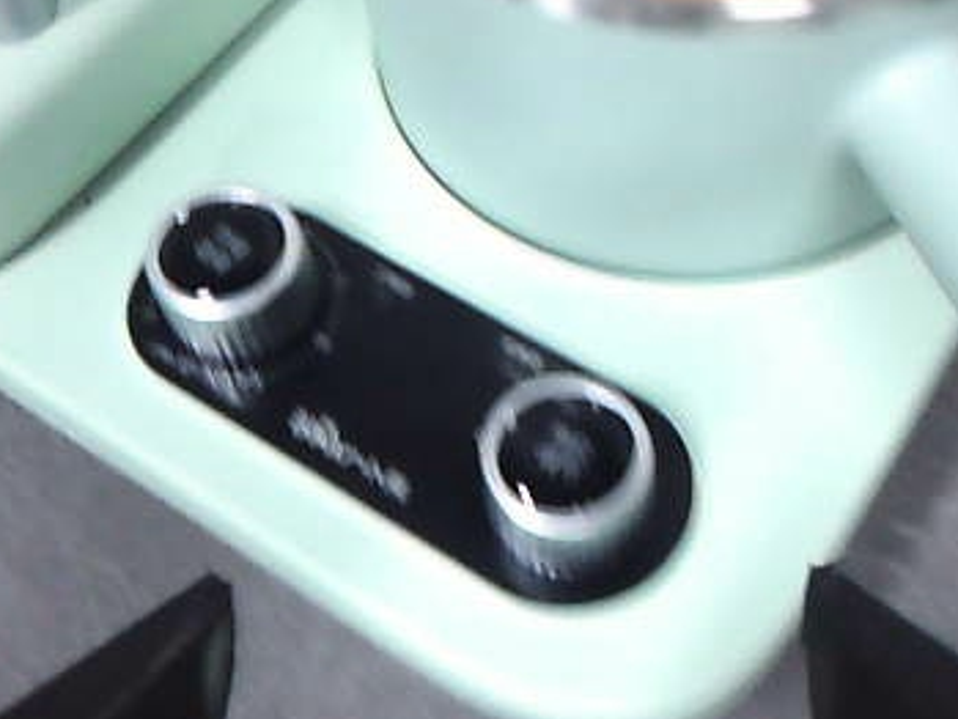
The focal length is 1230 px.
Lateral offset, tool tip to the knob at <234, 278>?

Left: 5.9 centimetres.

Quick check: fingertips to the knob at <234, 278>, along the approach axis, how far?

13.8 centimetres.

